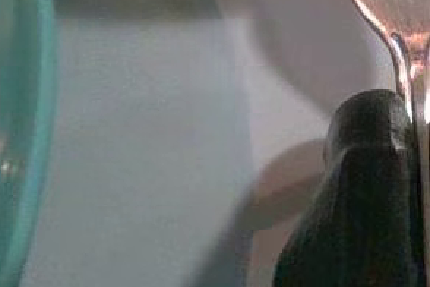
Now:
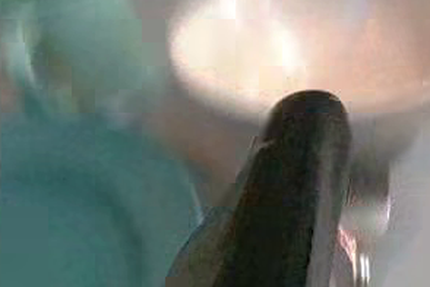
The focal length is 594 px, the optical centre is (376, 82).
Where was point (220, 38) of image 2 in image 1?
out of view
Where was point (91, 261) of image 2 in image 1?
out of view
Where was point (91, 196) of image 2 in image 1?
out of view
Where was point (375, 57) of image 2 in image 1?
out of view
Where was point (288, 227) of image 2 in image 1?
on the gripper
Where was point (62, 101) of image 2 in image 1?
out of view
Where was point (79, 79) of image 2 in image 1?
out of view
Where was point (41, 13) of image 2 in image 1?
out of view
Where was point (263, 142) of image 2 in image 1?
on the gripper
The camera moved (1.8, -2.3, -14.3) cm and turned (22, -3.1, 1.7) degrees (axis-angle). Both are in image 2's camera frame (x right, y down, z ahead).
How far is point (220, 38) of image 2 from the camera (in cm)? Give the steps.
In image 1: out of view, so can't triangulate
Estimated depth ~ 29.0 cm
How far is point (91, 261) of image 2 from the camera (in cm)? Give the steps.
In image 1: out of view, so can't triangulate
Estimated depth ~ 22.8 cm
